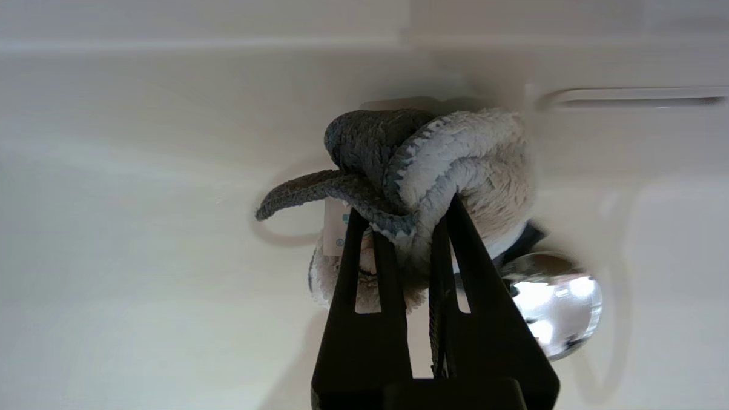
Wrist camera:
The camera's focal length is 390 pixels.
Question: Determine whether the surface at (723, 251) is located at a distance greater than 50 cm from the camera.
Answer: no

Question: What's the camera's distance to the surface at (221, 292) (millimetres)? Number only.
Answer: 222

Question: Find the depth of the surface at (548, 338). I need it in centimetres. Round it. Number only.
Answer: 22

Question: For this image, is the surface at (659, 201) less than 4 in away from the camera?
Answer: no

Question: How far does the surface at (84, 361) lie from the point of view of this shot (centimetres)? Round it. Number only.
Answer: 22

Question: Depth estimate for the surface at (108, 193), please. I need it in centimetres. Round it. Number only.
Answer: 20

